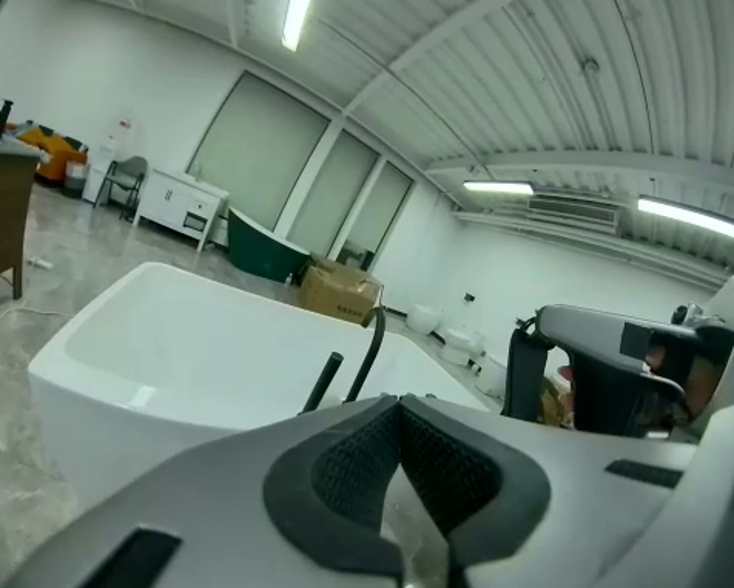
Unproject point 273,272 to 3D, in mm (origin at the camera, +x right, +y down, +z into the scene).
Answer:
(-1278, -287, 3117)

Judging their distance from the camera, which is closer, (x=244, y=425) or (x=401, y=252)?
(x=244, y=425)

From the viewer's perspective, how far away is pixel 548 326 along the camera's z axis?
0.390 feet

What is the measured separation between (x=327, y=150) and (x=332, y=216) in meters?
1.08

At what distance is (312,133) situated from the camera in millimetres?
3206

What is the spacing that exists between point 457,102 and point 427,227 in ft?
8.43

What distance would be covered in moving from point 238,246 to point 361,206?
2087mm

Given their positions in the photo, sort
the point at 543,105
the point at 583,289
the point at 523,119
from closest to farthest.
the point at 543,105
the point at 523,119
the point at 583,289

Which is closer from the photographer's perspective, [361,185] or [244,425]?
[244,425]

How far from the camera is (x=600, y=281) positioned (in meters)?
2.26

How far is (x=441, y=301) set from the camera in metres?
4.57

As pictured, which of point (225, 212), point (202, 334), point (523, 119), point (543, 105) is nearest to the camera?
point (202, 334)

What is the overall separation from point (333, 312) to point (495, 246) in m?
3.18

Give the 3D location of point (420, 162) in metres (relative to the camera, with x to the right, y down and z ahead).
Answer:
(0.916, -2.376, 3.761)

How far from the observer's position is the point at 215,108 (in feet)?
8.12

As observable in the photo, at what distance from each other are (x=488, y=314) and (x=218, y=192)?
4.51m

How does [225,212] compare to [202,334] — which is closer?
[202,334]

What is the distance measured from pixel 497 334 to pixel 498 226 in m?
1.99

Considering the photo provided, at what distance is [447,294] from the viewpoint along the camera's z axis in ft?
14.69

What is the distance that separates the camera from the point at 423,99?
2034 millimetres

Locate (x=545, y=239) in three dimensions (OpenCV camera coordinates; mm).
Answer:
(2849, -864, 3043)

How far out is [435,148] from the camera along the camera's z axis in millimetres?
3272

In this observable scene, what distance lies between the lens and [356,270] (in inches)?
127.24
